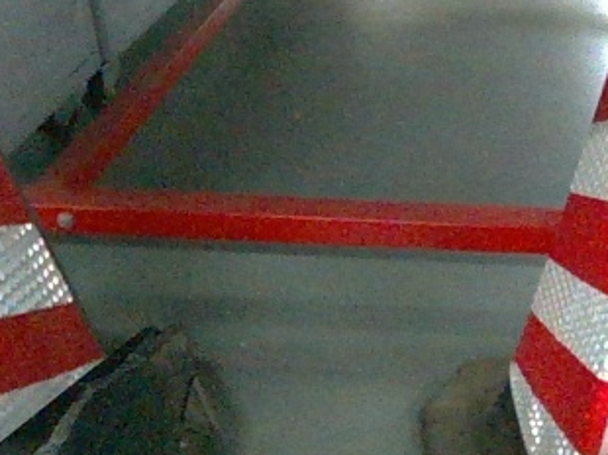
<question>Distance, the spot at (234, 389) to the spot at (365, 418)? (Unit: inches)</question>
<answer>5.8</answer>
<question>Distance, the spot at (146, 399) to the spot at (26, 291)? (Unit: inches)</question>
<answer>21.6</answer>
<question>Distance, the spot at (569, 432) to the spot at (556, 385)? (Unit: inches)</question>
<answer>1.6</answer>
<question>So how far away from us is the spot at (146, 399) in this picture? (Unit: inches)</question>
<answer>3.7</answer>
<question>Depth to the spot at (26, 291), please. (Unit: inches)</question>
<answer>24.1</answer>
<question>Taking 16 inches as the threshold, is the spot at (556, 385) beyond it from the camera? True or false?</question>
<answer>True</answer>
